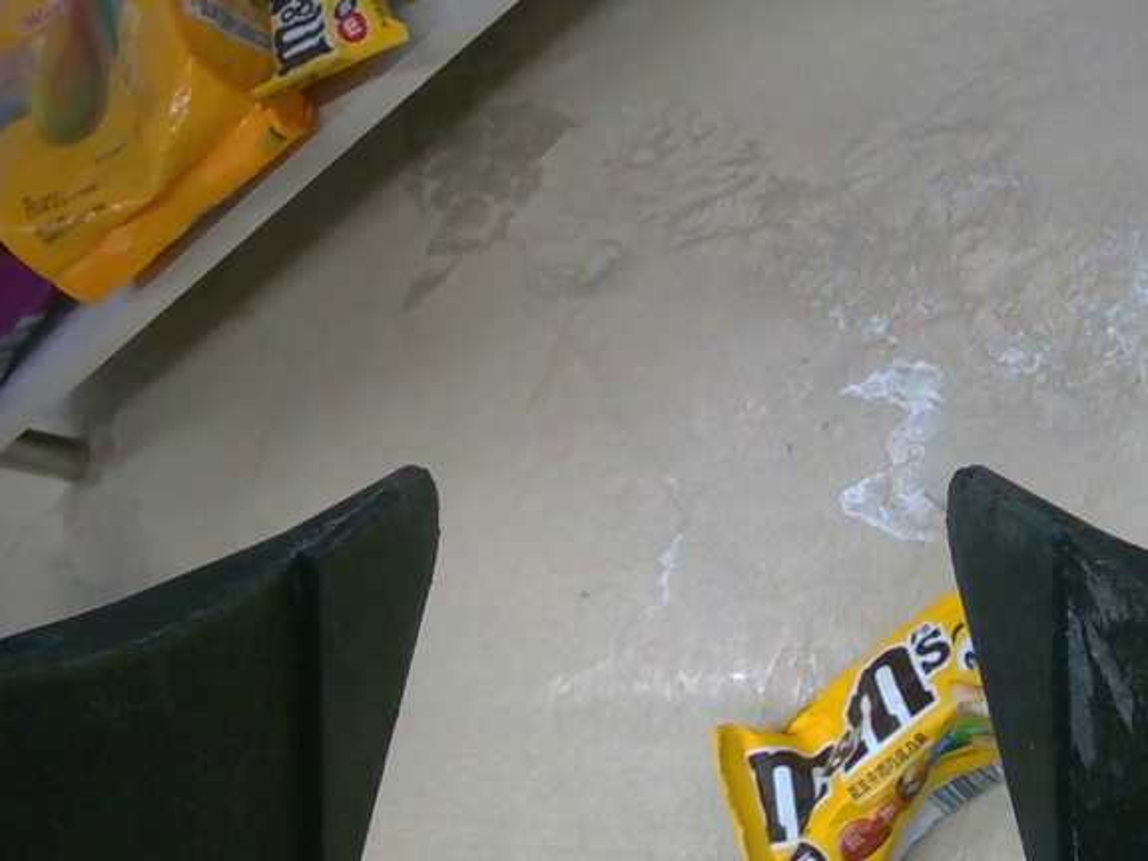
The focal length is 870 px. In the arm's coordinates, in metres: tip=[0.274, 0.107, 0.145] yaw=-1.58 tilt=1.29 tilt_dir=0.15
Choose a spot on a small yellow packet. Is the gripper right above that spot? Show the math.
Small yellow packet: at (842, 786)
Going straight down, the gripper lands at: (911, 586)
Gap right in the picture ≈ -0.014 m
Gap up in the picture ≈ -0.055 m
Picture right, in the arm's axes = (cos(yaw), sin(yaw)) = (cos(-1.58), sin(-1.58)) = (-0.009, -1.000)
Picture up, in the arm's axes = (-sin(yaw), cos(yaw)) = (1.000, -0.009)
Move = gap right × picture right + gap up × picture up = -0.014 × (-0.009, -1.000) + (-0.055) × (1.000, -0.009) = (-0.055, 0.014) m
Goal = tip + move = (0.274, 0.107) + (-0.055, 0.014) = (0.219, 0.121) m
Distance to move = √((-0.055)² + 0.014²) = 0.057 m
Lined up (within 0.02 m)? 0.057 ≥ 0.02, so no
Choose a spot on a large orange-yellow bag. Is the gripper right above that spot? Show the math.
Large orange-yellow bag: at (130, 132)
Going straight down, the gripper lands at: (911, 586)
Gap right in the picture ≈ -0.273 m
Gap up in the picture ≈ 0.183 m
Picture right, in the arm's axes = (cos(yaw), sin(yaw)) = (cos(-1.58), sin(-1.58)) = (-0.009, -1.000)
Picture up, in the arm's axes = (-sin(yaw), cos(yaw)) = (1.000, -0.009)
Move = gap right × picture right + gap up × picture up = -0.273 × (-0.009, -1.000) + 0.183 × (1.000, -0.009) = (0.185, 0.271) m
Goal = tip + move = (0.274, 0.107) + (0.185, 0.271) = (0.459, 0.378) m
Distance to move = √(0.185² + 0.271²) = 0.328 m
Lined up (within 0.02 m)? 0.328 ≥ 0.02, so no
